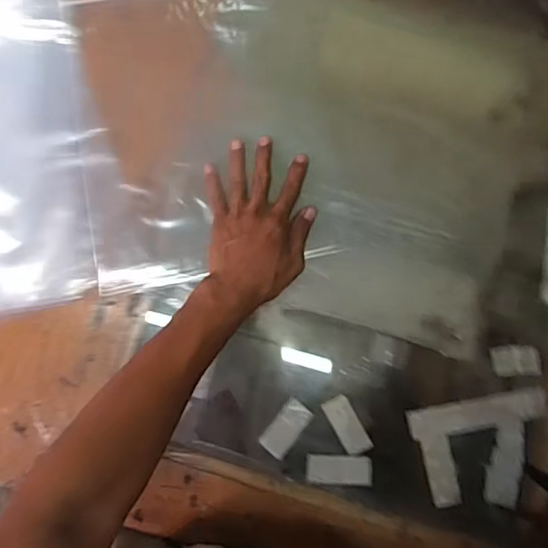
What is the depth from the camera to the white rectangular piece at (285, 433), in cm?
54.7
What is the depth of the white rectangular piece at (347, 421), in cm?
54.6
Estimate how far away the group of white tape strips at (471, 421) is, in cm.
54.2
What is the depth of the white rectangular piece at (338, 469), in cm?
53.8
